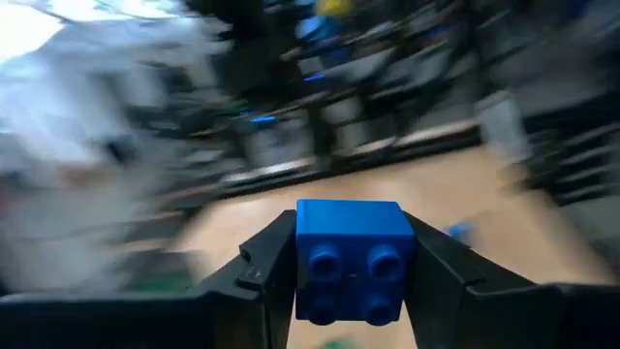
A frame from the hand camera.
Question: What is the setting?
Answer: a cluttered indoor workspace with a tabletop

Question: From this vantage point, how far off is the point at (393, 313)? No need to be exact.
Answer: Measured from the camera, the point at (393, 313) is 9 cm away.

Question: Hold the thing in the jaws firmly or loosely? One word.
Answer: Firmly

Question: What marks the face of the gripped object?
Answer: four round studs

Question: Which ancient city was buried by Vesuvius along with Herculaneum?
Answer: Pompeii

